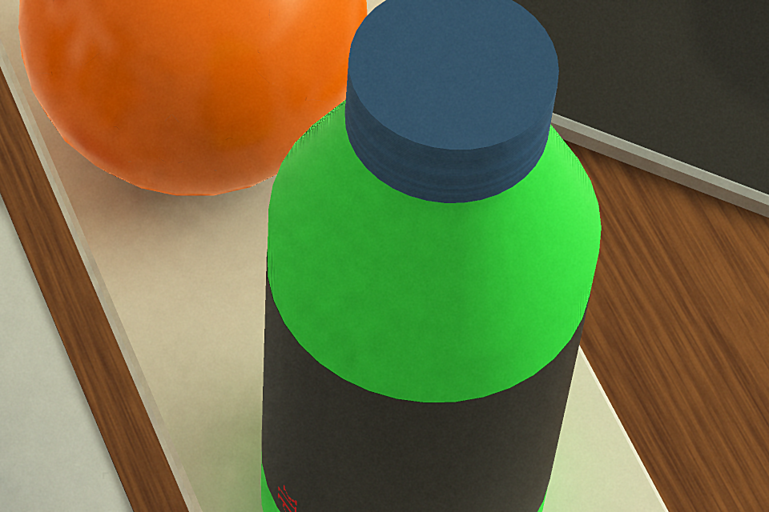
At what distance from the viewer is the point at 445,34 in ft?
1.228

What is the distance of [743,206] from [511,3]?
0.996 ft

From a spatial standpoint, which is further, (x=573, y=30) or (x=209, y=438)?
(x=573, y=30)

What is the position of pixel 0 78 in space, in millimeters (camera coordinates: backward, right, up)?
(-685, -101, 47)

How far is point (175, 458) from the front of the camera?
47.8 centimetres

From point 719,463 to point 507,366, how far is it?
0.808 feet

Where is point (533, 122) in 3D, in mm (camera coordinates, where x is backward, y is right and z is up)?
(-366, 21, 19)

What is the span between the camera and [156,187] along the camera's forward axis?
48.8 cm

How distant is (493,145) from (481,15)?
0.076 ft

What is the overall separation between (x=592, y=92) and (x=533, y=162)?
30.9cm

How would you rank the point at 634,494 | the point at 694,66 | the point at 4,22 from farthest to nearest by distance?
the point at 694,66 → the point at 4,22 → the point at 634,494

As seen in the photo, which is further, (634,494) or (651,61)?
(651,61)

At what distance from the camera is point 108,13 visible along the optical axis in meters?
0.465

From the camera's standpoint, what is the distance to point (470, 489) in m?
0.425

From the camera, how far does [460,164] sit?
36.6cm

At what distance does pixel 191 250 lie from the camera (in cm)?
50.2

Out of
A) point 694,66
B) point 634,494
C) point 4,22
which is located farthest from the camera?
point 694,66

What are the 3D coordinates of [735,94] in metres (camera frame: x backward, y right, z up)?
(-0.684, 0.092, 0.043)

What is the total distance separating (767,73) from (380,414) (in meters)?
0.310

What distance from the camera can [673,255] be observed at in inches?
26.16

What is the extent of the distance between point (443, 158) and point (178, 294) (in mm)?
142

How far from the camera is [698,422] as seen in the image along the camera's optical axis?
0.637 m
